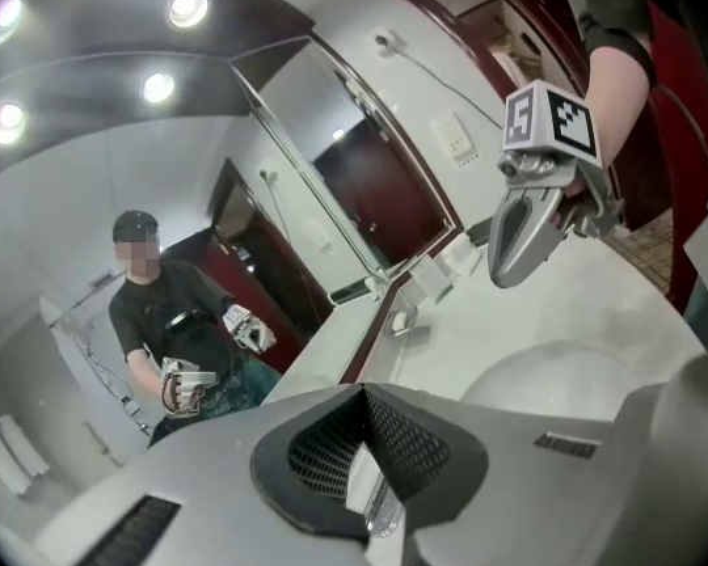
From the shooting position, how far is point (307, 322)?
1879 mm

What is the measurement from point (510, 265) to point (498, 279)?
0.060 ft

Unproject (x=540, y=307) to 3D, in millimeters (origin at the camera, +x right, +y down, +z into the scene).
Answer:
(398, 52, 323)

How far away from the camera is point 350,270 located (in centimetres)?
102.9

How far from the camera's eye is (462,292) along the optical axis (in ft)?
1.834

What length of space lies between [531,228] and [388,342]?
1.364 feet

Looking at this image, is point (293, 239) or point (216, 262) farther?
point (216, 262)

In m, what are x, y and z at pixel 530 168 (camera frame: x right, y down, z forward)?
(0.166, -0.110, 0.132)

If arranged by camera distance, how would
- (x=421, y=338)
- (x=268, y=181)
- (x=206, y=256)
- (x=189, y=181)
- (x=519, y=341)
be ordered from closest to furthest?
1. (x=519, y=341)
2. (x=421, y=338)
3. (x=268, y=181)
4. (x=189, y=181)
5. (x=206, y=256)

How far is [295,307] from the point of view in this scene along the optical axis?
1835mm

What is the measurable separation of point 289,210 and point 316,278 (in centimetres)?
42.0

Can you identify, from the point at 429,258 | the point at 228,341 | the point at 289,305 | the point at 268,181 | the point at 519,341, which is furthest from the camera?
the point at 289,305

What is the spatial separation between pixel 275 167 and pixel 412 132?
674 millimetres

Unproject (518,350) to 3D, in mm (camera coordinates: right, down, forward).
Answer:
(308, 128, 294)

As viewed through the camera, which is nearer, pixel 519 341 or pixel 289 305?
pixel 519 341

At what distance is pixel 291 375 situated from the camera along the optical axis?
0.800 metres

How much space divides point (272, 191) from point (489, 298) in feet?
3.606

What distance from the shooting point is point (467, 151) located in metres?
0.544

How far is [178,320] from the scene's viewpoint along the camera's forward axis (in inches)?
25.31

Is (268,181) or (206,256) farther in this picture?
(206,256)

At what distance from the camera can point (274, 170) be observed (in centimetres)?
90.5

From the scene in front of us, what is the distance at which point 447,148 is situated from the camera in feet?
1.874

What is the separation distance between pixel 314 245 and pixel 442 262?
67.4cm
